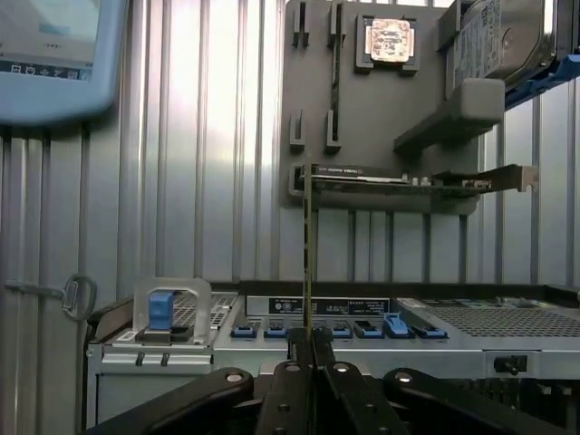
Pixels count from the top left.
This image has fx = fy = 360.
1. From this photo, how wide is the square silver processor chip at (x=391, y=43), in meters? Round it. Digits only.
0.04
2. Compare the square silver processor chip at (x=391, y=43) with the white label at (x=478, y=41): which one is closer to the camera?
white label
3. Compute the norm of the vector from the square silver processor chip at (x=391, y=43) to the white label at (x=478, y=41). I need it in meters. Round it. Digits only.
0.08
